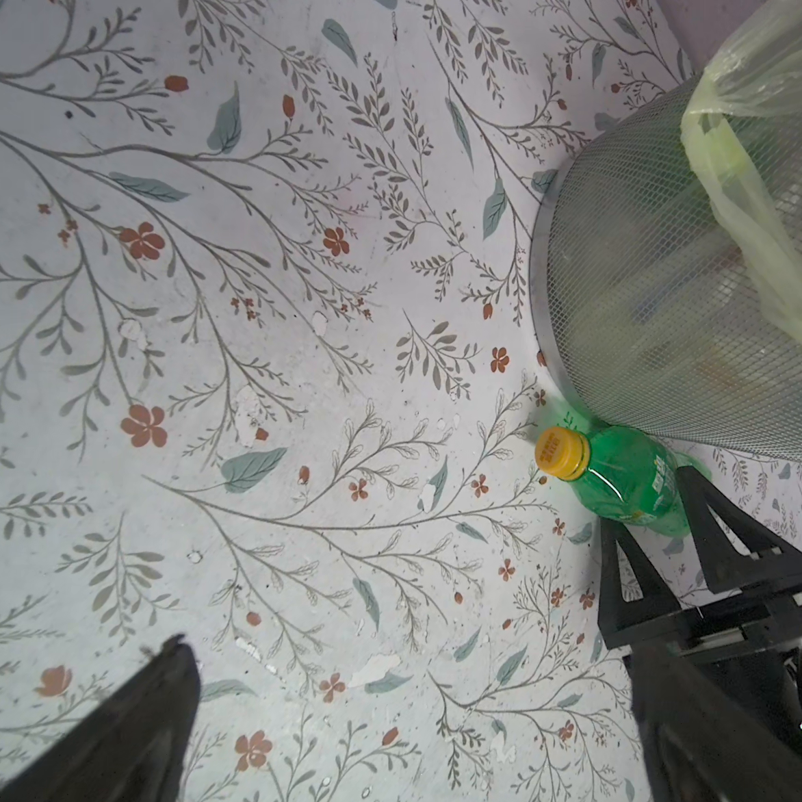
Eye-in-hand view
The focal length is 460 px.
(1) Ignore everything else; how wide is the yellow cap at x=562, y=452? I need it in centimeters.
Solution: About 3.3 cm.
